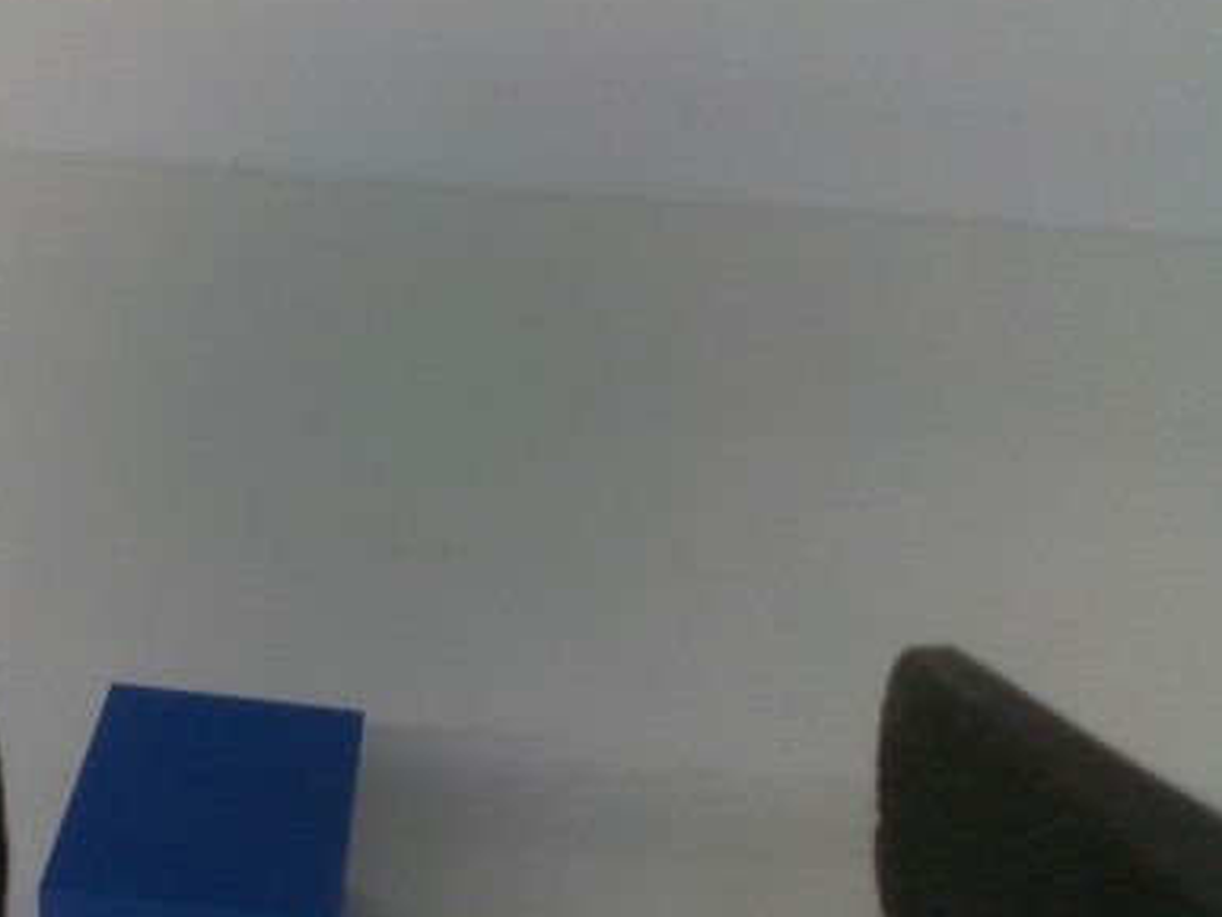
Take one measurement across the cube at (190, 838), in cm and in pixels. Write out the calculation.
Physical size ≈ 5.1 cm
Endpoints: (63, 824), (348, 856)
Size in the image = sqrt((348 - 63)^2 + (856 - 824)^2) = 287 px
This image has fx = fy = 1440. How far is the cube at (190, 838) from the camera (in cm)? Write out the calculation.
Depth = focal length * physical size / size in the image = 1440 * 5.1 / 287 = 25.6 cm
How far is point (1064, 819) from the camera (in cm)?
8.9
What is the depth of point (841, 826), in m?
0.336
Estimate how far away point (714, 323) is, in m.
0.538
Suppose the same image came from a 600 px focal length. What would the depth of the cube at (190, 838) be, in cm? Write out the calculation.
Depth = focal length * physical size / size in the image = 600 * 5.1 / 287 = 10.7 cm
